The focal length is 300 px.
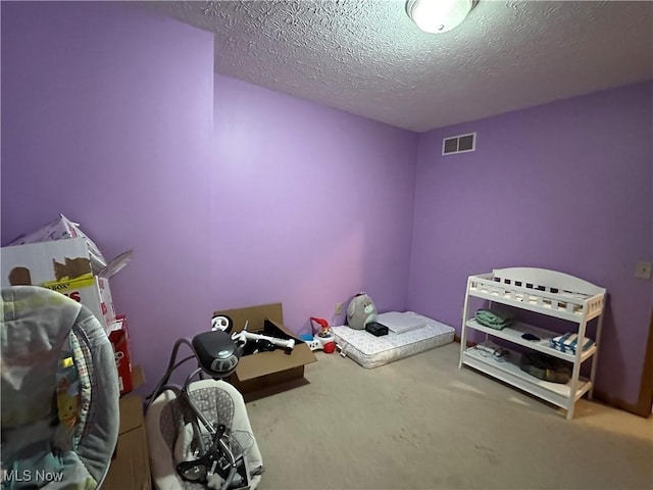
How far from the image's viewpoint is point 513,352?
2.52 m

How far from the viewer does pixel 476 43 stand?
1562mm

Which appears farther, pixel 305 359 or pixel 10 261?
pixel 305 359

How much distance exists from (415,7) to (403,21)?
0.14m

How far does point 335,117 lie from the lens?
267cm

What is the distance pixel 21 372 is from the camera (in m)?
0.57

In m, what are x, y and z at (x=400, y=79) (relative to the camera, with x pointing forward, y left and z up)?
(2.01, -0.50, 1.11)

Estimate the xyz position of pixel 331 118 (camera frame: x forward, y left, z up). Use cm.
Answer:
(264, -4, 112)

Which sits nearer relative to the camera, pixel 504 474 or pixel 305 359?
pixel 504 474

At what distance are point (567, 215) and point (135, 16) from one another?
2959 millimetres

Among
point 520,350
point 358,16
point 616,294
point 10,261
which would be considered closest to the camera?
point 10,261

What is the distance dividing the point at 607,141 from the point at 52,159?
3214mm

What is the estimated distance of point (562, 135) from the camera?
2.27 metres

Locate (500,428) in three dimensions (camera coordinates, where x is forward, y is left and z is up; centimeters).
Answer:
(180, -105, -111)

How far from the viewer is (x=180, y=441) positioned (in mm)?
1271

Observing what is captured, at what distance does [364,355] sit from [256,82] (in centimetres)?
225

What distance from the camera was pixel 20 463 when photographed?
564 mm

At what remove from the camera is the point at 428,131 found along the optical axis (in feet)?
10.5

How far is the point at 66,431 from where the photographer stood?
0.61 meters

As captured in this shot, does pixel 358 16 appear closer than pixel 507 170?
Yes

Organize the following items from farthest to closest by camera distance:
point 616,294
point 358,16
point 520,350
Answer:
1. point 520,350
2. point 616,294
3. point 358,16

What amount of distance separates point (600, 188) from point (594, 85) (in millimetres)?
692

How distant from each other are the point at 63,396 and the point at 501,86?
2665 millimetres
